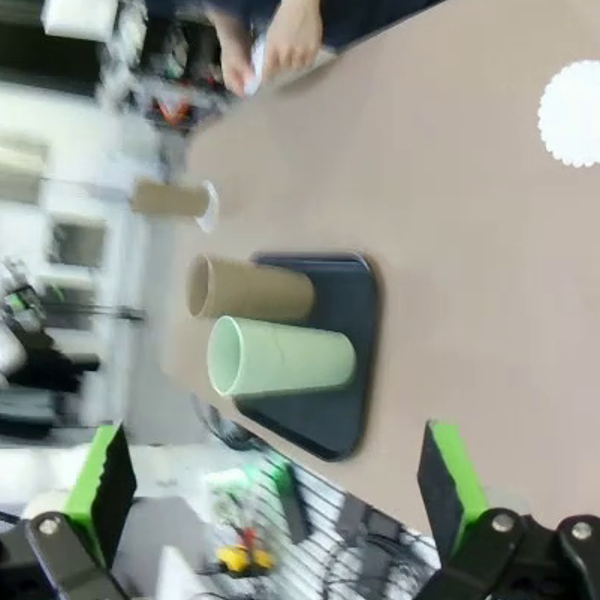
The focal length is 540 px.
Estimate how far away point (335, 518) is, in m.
0.83
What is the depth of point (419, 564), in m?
0.67
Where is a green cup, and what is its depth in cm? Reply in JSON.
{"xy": [255, 358], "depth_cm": 56.2}
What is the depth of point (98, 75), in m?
4.38
